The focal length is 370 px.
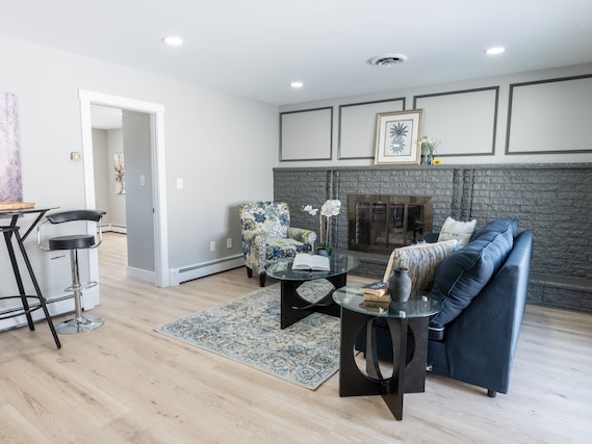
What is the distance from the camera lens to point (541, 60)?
3440mm

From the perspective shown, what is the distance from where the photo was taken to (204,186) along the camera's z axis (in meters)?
4.46

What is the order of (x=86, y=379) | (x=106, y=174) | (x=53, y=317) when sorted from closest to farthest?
(x=86, y=379) < (x=53, y=317) < (x=106, y=174)

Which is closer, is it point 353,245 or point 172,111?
point 172,111

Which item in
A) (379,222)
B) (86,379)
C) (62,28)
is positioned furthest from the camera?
(379,222)

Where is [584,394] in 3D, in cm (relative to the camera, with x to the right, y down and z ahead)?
(165, 99, 216)

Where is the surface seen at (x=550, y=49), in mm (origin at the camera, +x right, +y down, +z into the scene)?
(2134, -1448, 3141)

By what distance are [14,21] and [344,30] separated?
2.32 meters

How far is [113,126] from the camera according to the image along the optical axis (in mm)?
7617

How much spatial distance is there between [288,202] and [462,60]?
114 inches

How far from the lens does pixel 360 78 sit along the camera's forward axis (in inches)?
157

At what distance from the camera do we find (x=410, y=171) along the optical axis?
4.47m

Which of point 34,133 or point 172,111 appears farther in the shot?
point 172,111

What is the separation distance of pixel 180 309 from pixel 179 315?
163mm

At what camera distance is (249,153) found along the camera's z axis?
5088 mm

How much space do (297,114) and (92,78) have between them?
280 cm

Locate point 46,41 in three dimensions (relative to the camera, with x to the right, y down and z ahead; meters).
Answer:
(-1.98, -1.44, 2.85)

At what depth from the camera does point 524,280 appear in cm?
249

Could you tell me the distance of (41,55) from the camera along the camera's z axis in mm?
2941

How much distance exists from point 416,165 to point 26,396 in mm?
4131

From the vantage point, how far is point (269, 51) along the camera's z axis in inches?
123

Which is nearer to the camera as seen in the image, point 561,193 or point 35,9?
point 35,9

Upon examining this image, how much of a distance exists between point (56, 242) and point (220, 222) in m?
2.20
